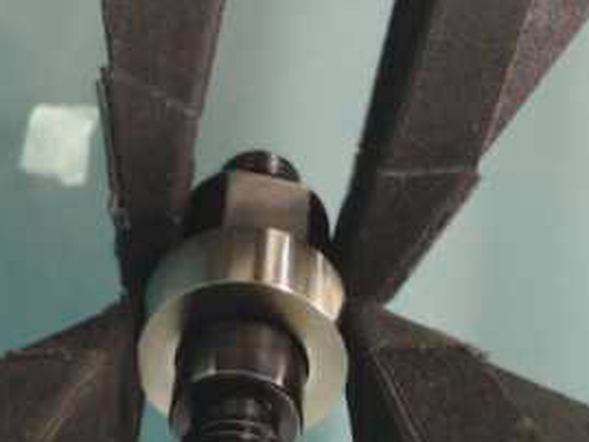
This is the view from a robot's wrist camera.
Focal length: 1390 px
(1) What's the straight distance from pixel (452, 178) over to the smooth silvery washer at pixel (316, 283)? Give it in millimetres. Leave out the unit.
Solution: 29
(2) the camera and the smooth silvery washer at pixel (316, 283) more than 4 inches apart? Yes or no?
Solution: Yes
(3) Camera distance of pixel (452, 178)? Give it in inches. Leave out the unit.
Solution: 5.0
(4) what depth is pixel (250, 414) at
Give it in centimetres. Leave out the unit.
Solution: 14.0
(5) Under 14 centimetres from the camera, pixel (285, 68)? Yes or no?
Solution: No
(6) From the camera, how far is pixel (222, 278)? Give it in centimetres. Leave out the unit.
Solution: 14.9
